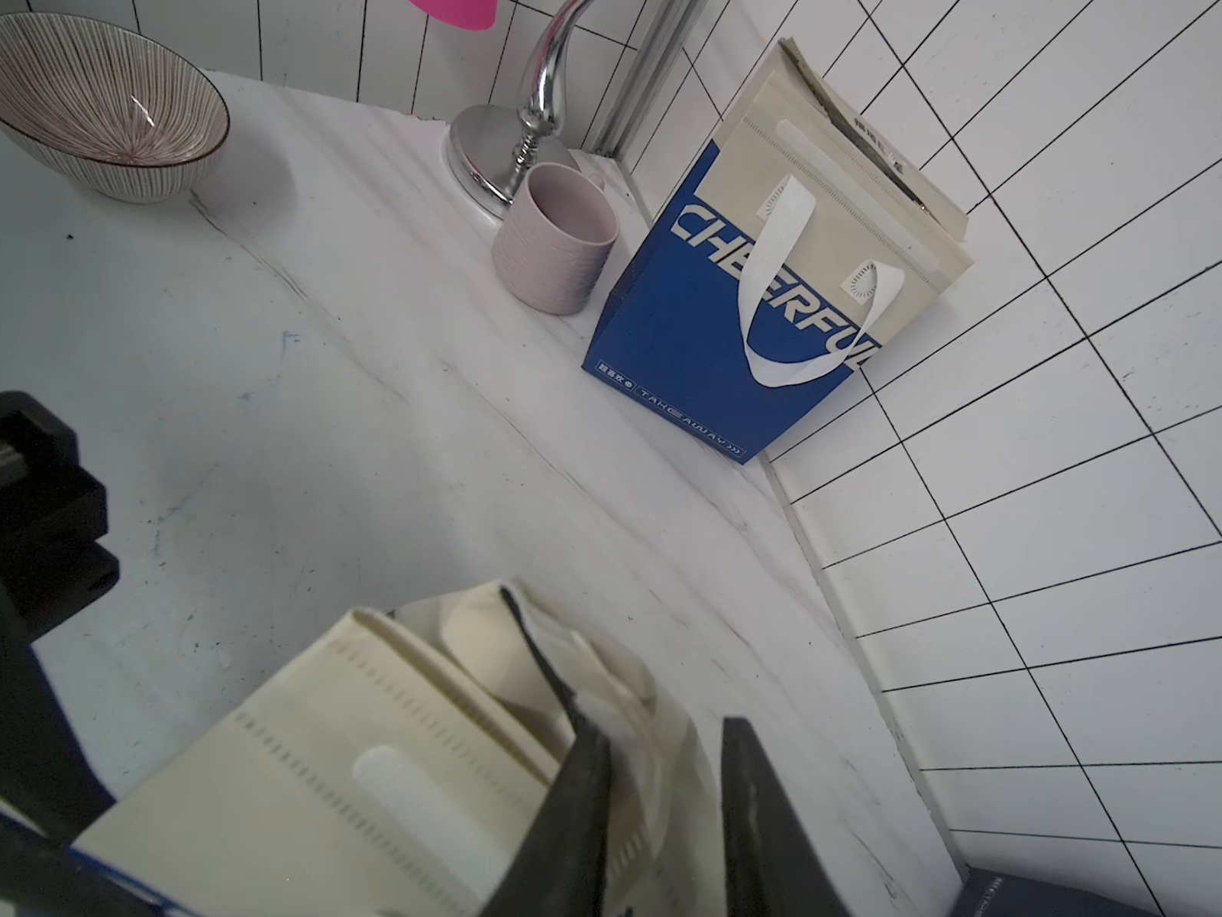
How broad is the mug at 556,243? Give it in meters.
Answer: 0.092 meters
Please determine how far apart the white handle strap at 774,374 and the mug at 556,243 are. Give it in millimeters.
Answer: 216 millimeters
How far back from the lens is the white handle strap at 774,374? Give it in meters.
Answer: 0.445 meters
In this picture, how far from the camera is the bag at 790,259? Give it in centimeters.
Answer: 38.5 centimeters
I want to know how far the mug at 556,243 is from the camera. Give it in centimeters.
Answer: 44.2 centimeters
